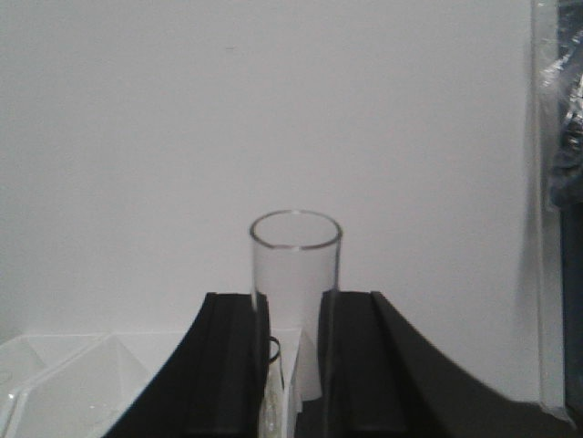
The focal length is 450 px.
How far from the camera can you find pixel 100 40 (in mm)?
675

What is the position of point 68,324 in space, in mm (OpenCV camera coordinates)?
(-352, 191, 729)

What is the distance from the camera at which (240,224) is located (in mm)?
665

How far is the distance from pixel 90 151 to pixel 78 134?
32 millimetres

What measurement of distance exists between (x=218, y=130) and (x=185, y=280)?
23.2 centimetres

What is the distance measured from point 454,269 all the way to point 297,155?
0.266 m

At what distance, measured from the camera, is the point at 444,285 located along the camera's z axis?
0.623 metres

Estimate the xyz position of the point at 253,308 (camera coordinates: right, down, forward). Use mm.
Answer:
(-9, 24, 106)

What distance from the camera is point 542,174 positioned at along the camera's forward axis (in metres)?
0.578

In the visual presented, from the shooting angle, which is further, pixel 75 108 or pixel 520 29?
pixel 75 108

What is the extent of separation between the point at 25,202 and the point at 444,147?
63.6 centimetres

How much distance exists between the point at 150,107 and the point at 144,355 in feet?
1.227

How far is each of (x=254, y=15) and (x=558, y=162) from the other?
0.431m

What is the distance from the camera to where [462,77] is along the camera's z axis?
599mm

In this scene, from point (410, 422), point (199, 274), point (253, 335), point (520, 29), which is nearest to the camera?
point (410, 422)

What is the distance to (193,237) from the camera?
2.230ft

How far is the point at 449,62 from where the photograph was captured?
601 mm

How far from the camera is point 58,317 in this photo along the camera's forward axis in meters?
0.731

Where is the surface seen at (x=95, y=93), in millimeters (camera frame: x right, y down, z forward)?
(-292, -166, 685)

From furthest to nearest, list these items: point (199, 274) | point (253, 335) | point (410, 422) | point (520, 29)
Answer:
point (199, 274) > point (520, 29) > point (253, 335) > point (410, 422)

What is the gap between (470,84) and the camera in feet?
1.963

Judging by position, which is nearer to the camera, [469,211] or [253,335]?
[253,335]
